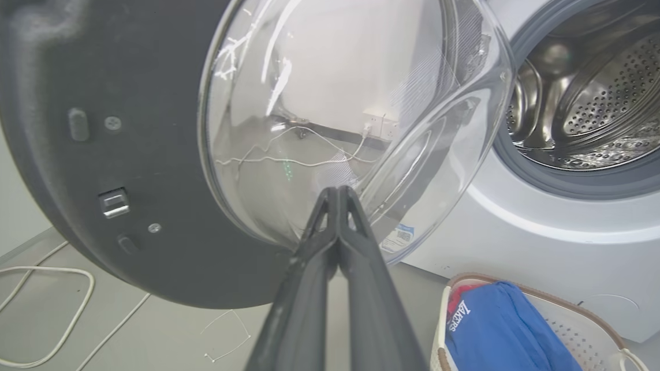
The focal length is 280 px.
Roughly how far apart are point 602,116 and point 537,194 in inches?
17.17

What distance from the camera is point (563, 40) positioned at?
62.9 cm

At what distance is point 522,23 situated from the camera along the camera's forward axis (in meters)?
0.376

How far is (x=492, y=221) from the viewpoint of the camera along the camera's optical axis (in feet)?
1.760

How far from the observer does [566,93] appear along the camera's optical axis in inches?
27.06

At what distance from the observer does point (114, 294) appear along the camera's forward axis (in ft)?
2.161

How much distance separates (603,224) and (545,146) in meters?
0.392

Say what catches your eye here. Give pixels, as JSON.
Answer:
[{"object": "washing machine door", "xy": [60, 152]}]

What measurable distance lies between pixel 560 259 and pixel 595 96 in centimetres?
46.4

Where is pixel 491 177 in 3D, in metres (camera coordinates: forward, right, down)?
(0.511, 0.298, -0.014)

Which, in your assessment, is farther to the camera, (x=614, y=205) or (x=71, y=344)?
(x=71, y=344)

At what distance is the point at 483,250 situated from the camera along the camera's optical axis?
1.916 ft

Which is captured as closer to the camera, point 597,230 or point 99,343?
point 597,230

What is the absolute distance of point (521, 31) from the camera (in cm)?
38.0

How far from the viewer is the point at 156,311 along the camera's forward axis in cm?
62.5

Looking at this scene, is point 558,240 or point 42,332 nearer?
point 558,240

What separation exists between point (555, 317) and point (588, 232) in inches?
6.72

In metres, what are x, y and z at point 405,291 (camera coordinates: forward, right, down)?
(0.667, 0.178, 0.250)
